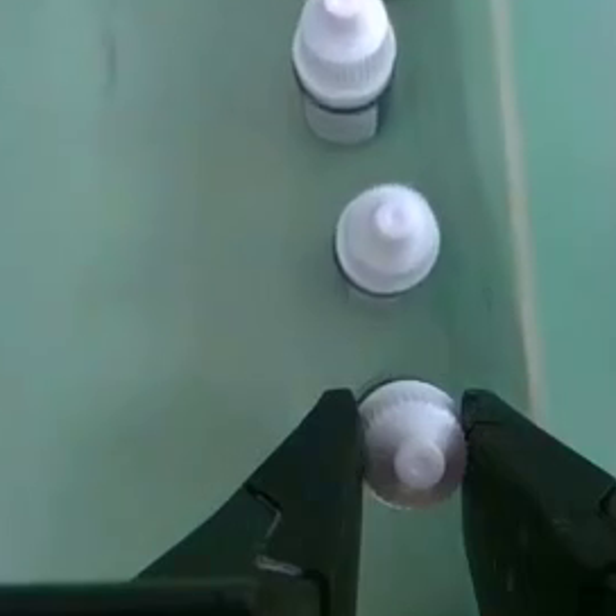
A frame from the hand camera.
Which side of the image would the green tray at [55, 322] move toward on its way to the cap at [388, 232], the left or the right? Right
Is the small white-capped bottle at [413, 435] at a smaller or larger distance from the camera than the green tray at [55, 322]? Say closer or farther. Closer
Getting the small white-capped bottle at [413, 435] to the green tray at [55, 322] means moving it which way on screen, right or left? Left
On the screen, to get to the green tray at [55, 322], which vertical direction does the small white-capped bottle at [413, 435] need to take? Up
